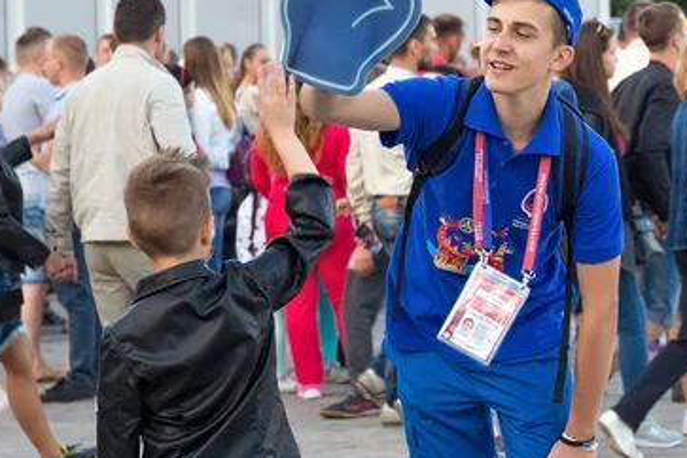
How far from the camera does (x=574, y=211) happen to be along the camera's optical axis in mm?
5059

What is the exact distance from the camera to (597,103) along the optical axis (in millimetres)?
9488

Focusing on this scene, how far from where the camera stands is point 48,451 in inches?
343

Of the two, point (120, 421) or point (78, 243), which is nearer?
point (120, 421)

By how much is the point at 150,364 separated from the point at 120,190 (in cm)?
484

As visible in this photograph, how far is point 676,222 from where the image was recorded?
9.58 metres

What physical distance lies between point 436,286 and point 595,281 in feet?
1.25

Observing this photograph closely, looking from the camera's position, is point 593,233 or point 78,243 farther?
point 78,243

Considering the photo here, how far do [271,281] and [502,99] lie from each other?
26.7 inches

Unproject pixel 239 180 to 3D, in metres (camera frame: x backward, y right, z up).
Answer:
(-13.69, -0.66, 0.31)

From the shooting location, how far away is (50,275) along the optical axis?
9502mm

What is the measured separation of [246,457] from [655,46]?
6.01 meters

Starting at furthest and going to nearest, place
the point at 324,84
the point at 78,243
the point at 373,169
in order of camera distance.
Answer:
1. the point at 78,243
2. the point at 373,169
3. the point at 324,84

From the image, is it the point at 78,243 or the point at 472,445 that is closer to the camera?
the point at 472,445

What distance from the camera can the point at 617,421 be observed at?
30.5 feet

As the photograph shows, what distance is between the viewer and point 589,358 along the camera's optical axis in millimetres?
5035

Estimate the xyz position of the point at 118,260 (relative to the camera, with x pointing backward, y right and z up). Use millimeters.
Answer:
(-9392, -977, -135)

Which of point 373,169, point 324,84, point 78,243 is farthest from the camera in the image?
point 78,243

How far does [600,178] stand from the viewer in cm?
508

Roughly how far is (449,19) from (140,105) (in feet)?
10.7

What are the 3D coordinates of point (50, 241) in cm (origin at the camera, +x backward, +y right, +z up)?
(-986, -134, -6)

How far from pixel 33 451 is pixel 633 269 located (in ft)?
9.47

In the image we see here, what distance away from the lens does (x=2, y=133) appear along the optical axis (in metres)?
13.4
